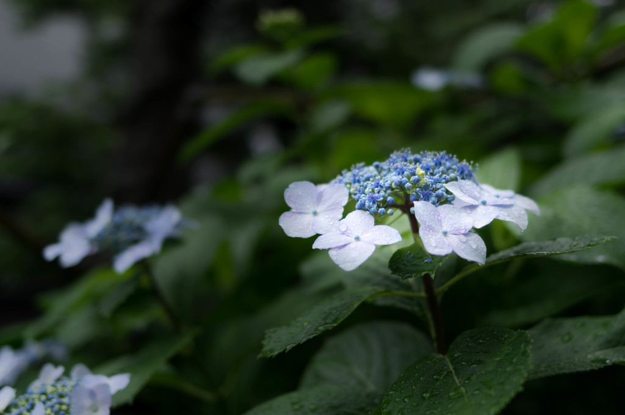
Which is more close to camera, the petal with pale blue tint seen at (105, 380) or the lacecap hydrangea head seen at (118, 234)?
petal with pale blue tint

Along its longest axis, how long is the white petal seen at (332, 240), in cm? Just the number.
1.5

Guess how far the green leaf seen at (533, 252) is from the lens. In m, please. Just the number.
0.239

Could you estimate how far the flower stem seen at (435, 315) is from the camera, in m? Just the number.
0.260

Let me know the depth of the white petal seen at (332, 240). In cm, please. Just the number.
22.7

